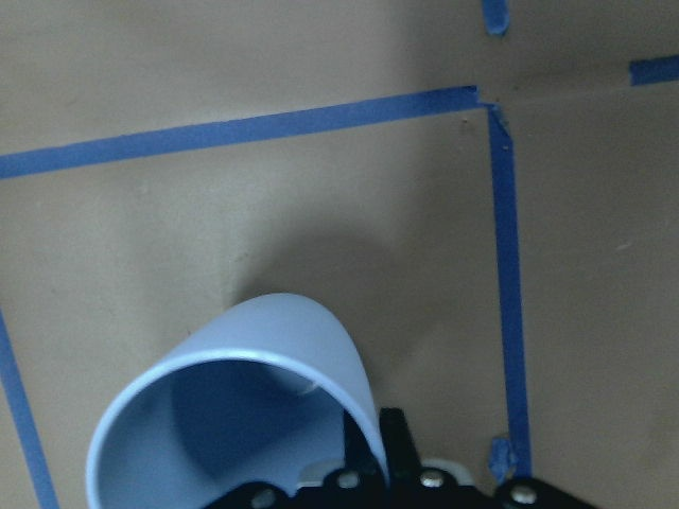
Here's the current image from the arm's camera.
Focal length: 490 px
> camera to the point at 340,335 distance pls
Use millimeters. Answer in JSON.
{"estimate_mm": 208}
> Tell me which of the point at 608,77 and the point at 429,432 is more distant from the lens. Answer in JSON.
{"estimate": "point at 429,432"}
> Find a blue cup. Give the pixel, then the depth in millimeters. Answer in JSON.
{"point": [265, 350], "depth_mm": 152}
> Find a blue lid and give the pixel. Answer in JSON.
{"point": null}
